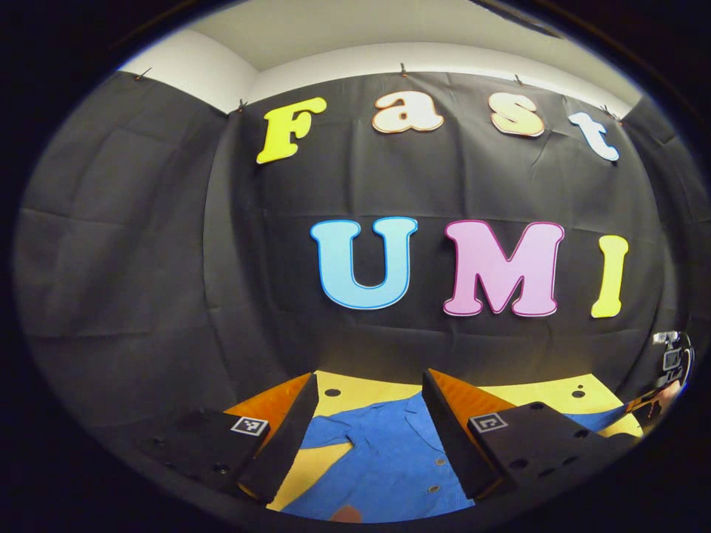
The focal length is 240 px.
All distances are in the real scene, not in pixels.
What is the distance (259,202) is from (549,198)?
938mm

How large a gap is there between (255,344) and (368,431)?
0.58 m

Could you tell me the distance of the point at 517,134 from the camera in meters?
0.48

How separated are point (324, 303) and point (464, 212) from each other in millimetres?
530

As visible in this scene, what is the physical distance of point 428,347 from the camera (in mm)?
678

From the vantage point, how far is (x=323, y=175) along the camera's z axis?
68.2cm

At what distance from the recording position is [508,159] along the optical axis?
511 millimetres

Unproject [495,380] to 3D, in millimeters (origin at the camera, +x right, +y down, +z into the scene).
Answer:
(477, 445, 619)

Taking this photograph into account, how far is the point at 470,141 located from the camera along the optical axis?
535 millimetres

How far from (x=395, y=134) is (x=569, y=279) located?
71.9 cm

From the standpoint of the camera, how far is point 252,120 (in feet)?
2.39

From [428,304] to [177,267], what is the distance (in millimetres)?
848

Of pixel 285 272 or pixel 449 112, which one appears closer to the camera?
pixel 449 112

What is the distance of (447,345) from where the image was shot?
0.66 meters

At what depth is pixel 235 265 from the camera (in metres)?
0.80

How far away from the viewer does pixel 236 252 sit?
794 mm

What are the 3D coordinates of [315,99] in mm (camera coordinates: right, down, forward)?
(-157, -688, 649)

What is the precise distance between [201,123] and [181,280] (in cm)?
73.2

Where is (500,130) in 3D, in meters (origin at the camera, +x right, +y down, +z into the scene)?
(0.425, -0.473, 0.501)

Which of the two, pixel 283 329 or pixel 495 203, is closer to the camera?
pixel 495 203

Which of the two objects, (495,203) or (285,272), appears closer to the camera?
(495,203)
